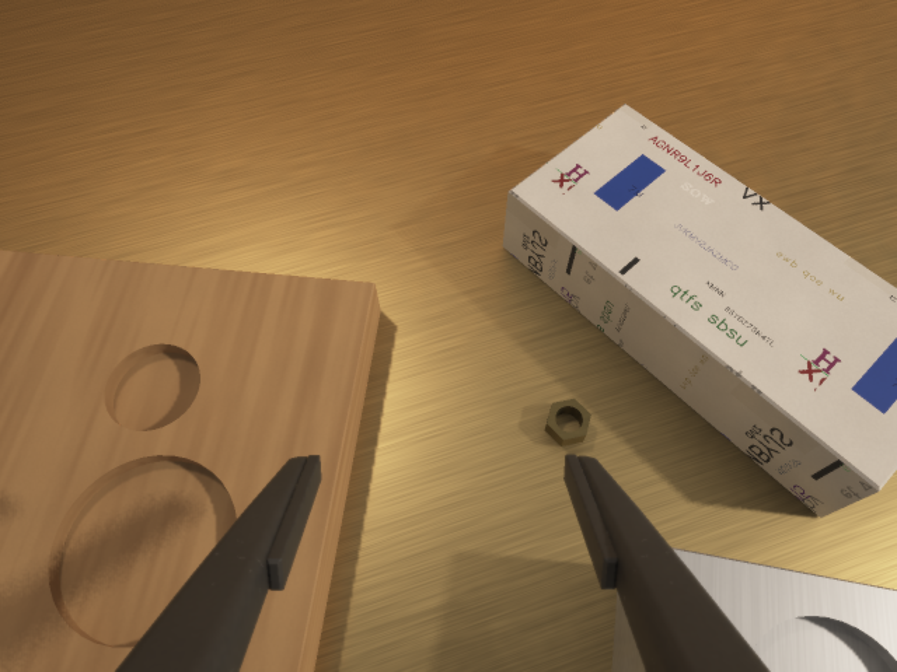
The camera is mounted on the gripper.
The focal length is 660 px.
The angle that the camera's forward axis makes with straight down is 28 deg.
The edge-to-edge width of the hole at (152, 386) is 3 centimetres.
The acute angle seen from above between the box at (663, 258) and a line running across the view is 48 deg.
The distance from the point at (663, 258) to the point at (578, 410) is 6 centimetres.
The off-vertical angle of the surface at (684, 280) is 90 deg.
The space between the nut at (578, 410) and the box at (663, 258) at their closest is 3 centimetres.
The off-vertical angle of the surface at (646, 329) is 0 deg.
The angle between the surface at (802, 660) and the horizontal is 0 deg.
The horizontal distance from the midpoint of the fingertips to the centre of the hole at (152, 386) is 10 centimetres.
